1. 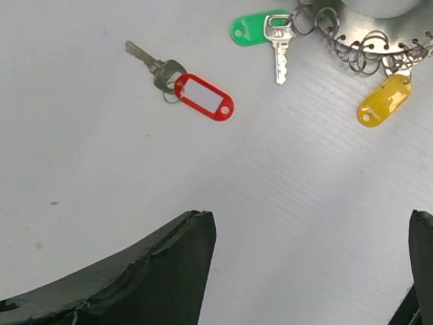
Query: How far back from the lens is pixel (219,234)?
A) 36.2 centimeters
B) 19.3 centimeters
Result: A) 36.2 centimeters
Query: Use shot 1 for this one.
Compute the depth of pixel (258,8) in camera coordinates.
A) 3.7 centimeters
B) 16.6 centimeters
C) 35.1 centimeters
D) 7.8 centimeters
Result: C) 35.1 centimeters
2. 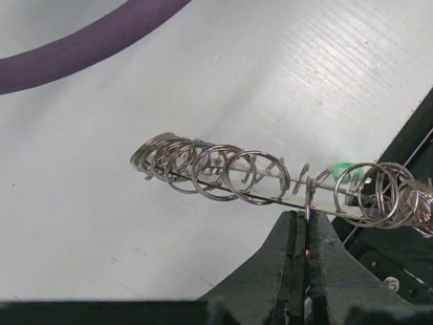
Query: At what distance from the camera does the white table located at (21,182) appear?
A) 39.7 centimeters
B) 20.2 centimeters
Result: A) 39.7 centimeters
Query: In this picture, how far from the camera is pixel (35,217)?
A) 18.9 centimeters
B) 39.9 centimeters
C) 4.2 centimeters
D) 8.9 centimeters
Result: B) 39.9 centimeters
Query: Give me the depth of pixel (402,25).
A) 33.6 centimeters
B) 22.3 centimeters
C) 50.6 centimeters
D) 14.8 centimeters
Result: A) 33.6 centimeters
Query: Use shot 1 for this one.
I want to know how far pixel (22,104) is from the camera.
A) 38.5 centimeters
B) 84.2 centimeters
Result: A) 38.5 centimeters
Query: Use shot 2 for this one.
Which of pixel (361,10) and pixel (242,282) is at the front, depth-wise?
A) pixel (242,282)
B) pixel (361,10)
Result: A) pixel (242,282)
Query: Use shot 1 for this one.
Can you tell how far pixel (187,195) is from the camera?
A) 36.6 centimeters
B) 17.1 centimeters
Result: A) 36.6 centimeters
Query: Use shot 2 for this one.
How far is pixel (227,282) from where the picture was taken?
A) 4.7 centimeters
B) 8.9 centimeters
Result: B) 8.9 centimeters
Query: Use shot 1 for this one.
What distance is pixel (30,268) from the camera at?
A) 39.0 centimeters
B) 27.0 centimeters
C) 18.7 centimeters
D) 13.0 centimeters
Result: A) 39.0 centimeters
